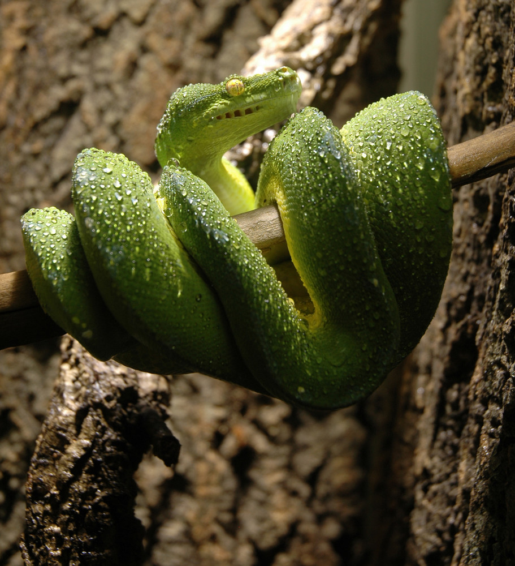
Question: depth of the snake coil located at x=215, y=271
[centimeters] Number only.
Answer: 23.2

Question: Q: distance between the surface at x=363, y=280 and the snake coil located at x=215, y=271? [centimeters] Number only.
Answer: 5.2

Question: So how far away from us is the surface at x=275, y=93 in this picture? [centimeters] Number only.
Answer: 27.0

Question: Quick one: the surface at x=450, y=461 nearer the lens than the surface at x=363, y=280?
Answer: no

Question: Say the depth of the surface at x=241, y=336. [centimeters] Number only.
Answer: 23.2

Question: How far is the surface at x=275, y=93 located from the surface at x=450, y=461? [centimeters] Number only.
Answer: 19.7

